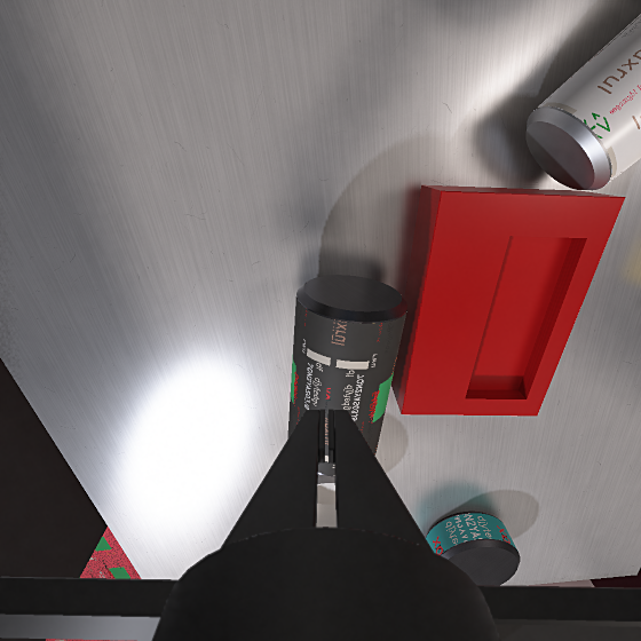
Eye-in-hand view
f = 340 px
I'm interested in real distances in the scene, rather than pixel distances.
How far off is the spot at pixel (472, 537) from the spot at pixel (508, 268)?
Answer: 0.262 meters.
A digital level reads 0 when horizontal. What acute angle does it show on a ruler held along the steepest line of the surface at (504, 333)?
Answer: 0°.
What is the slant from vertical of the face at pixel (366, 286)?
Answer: 0°.
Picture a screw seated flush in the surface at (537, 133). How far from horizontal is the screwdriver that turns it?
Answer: 0°.
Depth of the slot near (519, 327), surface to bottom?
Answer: 0.011 meters.
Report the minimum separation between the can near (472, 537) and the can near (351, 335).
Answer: 0.160 meters.
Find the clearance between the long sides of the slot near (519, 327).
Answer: 0.044 meters.
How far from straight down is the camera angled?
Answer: 26°.
